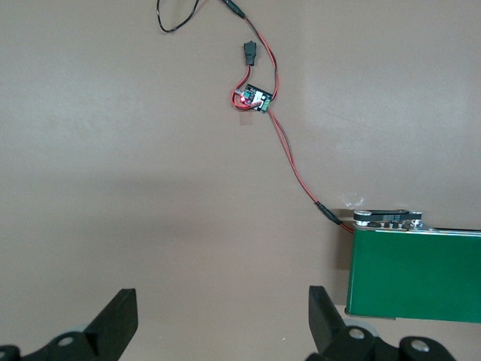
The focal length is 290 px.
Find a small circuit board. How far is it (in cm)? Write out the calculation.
Pixel: (252, 94)
Edge pixels: (244, 92), (268, 105)
Span in pixels = sqrt((268 - 244)**2 + (105 - 92)**2) = 27 px
Physical span ~ 4.8 cm
Distance from the camera = focal length * physical span / span in pixels = 290 * 4.8 / 27 = 51.6 cm
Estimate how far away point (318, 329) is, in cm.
13.2
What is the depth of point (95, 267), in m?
0.576
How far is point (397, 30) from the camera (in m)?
0.487
